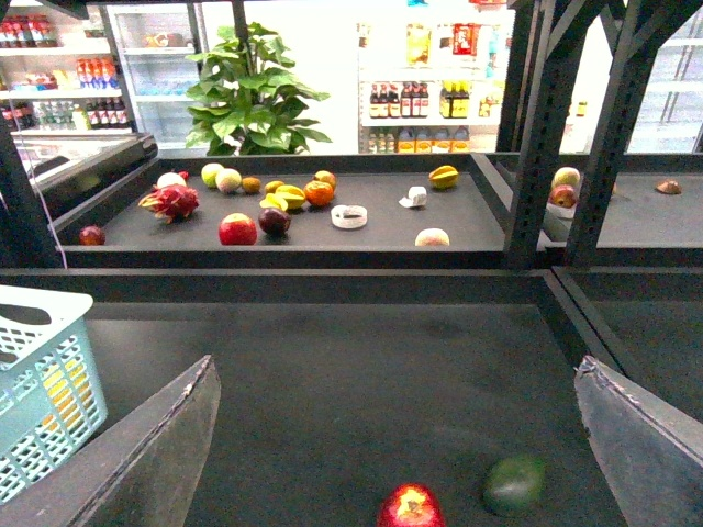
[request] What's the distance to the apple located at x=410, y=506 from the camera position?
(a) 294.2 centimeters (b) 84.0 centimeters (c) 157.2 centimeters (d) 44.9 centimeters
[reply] d
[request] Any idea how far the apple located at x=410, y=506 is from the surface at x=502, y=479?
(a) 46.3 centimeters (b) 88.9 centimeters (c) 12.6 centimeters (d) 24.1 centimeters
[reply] c
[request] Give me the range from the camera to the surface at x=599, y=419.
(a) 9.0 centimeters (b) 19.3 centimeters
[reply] a
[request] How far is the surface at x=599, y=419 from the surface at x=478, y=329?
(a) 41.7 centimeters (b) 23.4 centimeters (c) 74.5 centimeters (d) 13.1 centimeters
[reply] c
